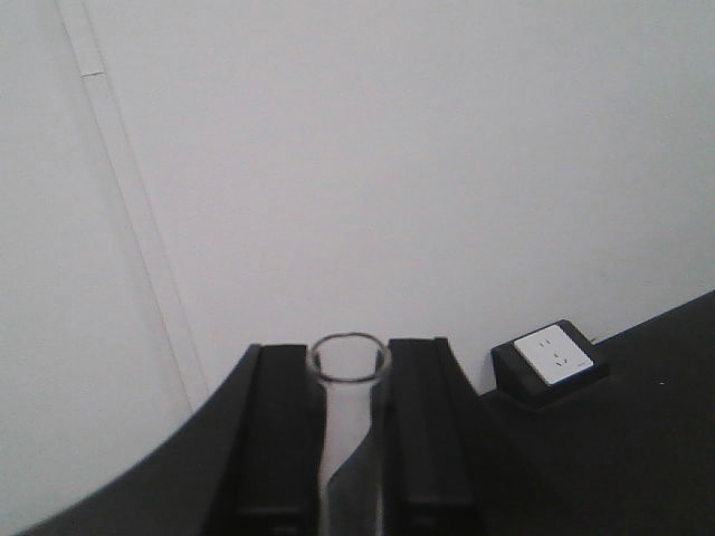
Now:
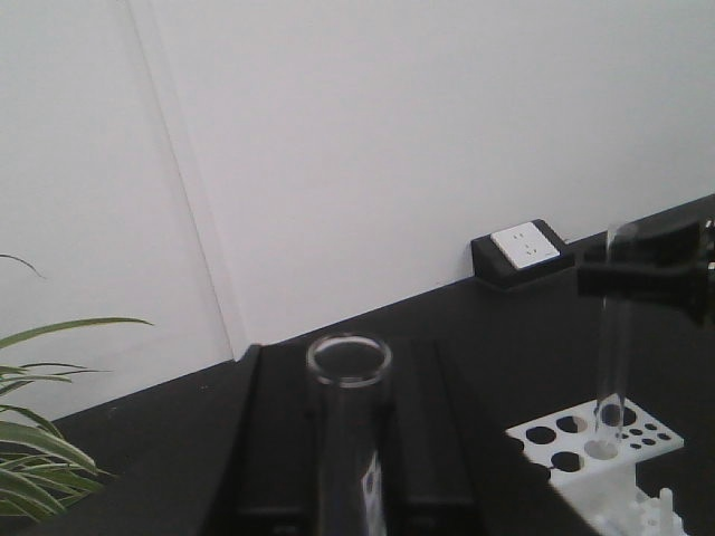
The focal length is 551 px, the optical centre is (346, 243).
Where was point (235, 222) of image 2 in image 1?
[223, 352]
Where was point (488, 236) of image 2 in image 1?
[511, 343]
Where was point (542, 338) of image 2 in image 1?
[593, 486]
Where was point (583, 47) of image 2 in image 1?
[599, 133]
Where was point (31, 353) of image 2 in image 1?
out of view
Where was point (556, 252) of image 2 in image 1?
[590, 362]
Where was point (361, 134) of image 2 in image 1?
[364, 241]
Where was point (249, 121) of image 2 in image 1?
[238, 236]
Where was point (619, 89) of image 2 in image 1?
[639, 175]
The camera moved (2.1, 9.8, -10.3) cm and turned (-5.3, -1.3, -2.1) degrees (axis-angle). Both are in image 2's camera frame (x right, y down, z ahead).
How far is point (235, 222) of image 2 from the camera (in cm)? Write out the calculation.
Same point in image 1: (223, 352)
Lens distortion: small
Corrected for the turn = (223, 352) rotated by (5.3, 1.3, 2.1) degrees = (235, 295)
Shift in y = 295 − 222 = 73 px
Pixels from centre = 295 − 243 = 52 px
Depth = (focal length × move down − pixels from centre × move ahead) / shift = (551 × 9.8 − 52 × (-10.3)) / 73 = (5399.8 − (-535.6)) / 73 = 5935.4 / 73 = 81.3 cm
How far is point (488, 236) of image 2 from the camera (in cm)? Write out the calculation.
Same point in image 1: (511, 343)
Lens distortion: small
Corrected for the turn = (511, 343) rotated by (5.3, 1.3, 2.1) degrees = (520, 298)
Shift in y = 298 − 236 = 62 px
Pixels from centre = 298 − 243 = 55 px
Depth = (focal length × move down − pixels from centre × move ahead) / shift = (551 × 9.8 − 55 × (-10.3)) / 62 = (5399.8 − (-566.5)) / 62 = 5966.3 / 62 = 96.2 cm
